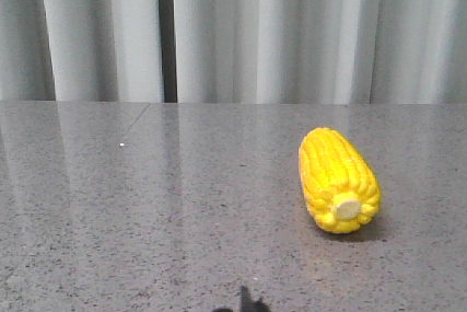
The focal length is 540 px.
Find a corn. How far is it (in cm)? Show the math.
Location: (339, 184)
Edge pixels: (304, 195), (366, 163)
Span in the image = √((366 - 304)² + (195 - 163)²) = 70 px
Physical span ≈ 4.9 cm
Depth = focal length · physical span / span in the image = 540 · 4.9 / 70 = 37.8 cm
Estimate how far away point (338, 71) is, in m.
0.72
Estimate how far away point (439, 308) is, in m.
0.29
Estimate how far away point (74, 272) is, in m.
0.33
